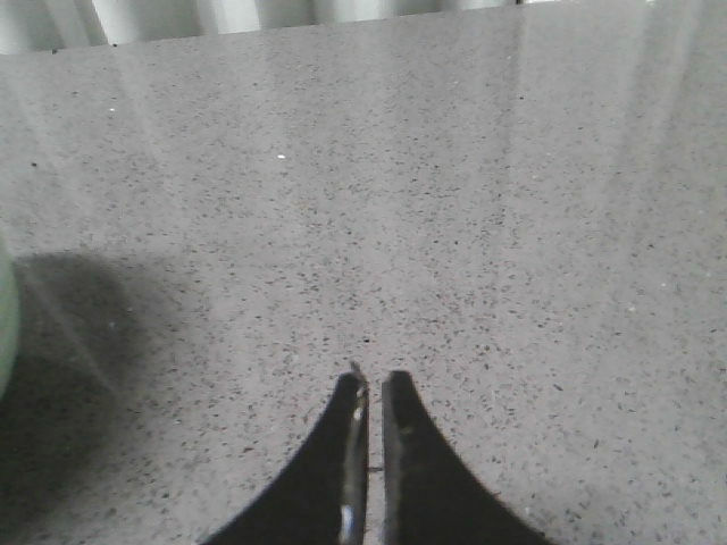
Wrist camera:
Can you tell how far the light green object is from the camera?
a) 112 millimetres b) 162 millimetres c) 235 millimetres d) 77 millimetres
c
